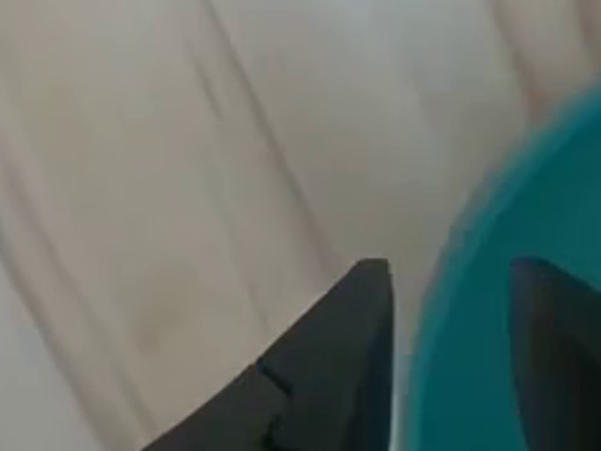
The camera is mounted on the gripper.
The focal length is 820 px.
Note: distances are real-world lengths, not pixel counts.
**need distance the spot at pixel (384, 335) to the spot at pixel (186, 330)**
5.3 inches.

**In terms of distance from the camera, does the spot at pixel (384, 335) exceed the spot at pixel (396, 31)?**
Nope.

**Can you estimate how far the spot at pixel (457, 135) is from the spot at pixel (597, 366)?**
5.3 inches.

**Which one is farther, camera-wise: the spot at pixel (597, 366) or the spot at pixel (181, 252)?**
The spot at pixel (181, 252).

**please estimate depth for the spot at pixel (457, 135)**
8.0 inches.

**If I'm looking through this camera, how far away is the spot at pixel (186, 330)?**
8.4 inches.

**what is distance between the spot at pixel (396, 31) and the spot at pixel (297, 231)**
2.2 inches.

